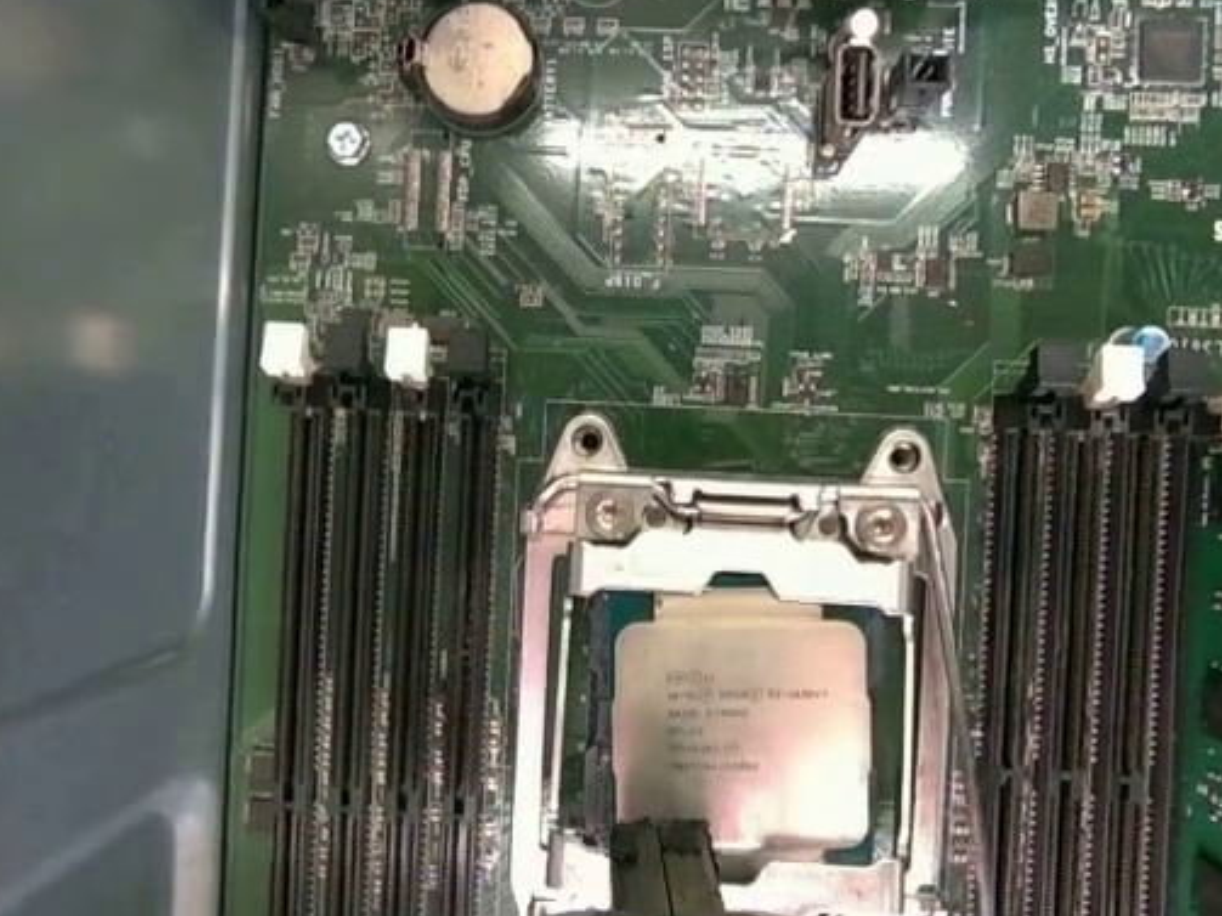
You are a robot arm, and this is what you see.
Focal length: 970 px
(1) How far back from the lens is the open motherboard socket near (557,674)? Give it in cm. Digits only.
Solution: 17.0
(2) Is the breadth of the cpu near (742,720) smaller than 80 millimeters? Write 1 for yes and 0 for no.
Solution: 1
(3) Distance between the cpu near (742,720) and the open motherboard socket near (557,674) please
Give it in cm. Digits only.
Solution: 3.3
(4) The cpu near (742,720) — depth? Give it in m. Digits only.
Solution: 0.162
